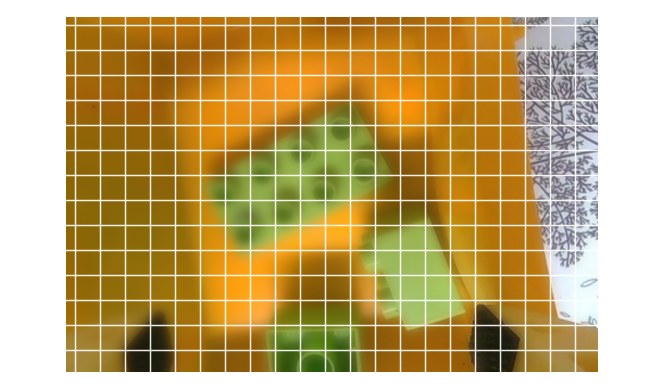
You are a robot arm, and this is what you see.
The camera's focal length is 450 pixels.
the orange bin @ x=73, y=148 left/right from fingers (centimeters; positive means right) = -6.5
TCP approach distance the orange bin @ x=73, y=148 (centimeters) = 3.8
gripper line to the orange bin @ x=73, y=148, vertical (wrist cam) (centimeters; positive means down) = -2.5
